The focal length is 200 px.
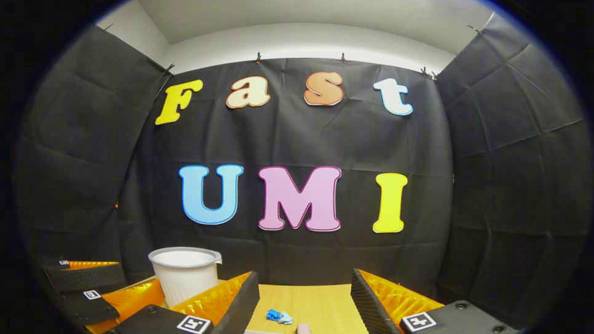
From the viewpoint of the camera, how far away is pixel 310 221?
0.755 metres

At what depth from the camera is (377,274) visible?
2.306ft

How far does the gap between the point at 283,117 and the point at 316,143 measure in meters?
0.205

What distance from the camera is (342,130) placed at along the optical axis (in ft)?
2.768

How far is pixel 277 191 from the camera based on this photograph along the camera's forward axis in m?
0.781

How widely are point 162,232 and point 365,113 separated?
118.2 centimetres

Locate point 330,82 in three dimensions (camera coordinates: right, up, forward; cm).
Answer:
(16.7, 50.2, 91.8)

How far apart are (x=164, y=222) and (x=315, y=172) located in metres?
0.765

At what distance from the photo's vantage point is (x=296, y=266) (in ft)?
2.364

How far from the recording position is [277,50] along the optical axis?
0.996 m

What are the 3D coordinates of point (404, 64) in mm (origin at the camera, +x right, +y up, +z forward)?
(696, 805, 991)

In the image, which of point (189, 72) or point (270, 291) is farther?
point (189, 72)

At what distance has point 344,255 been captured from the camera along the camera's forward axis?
727mm

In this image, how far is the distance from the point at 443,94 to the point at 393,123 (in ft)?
1.505

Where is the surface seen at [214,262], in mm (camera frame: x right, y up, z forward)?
(-228, -284, 437)

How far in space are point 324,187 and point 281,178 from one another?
0.182 meters

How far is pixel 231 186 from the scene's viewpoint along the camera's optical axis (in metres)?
0.791

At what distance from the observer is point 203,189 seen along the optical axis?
0.788 m

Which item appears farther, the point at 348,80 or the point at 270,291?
the point at 348,80

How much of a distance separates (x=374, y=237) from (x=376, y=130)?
54.4 centimetres
